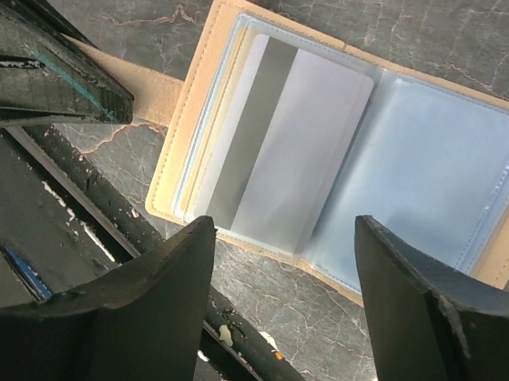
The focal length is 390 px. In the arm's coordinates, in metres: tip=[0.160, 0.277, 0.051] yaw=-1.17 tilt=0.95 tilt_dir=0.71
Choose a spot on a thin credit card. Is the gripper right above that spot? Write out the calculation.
Thin credit card: at (299, 100)
Going straight down, the gripper lands at: (313, 216)
Error right in the image ≈ -0.002 m
Error up in the image ≈ 0.051 m
Image right, in the arm's axes = (cos(yaw), sin(yaw)) = (cos(-1.17), sin(-1.17)) = (0.390, -0.921)
Image up, in the arm's axes = (-sin(yaw), cos(yaw)) = (0.921, 0.390)
Move = error right × image right + error up × image up = -0.002 × (0.390, -0.921) + 0.051 × (0.921, 0.390) = (0.046, 0.022) m
Target = tip + move = (0.160, 0.277) + (0.046, 0.022) = (0.206, 0.299) m
Length of the move = √(0.046² + 0.022²) = 0.051 m
Lined up (within 0.02 m)? 0.051 ≥ 0.02, so no
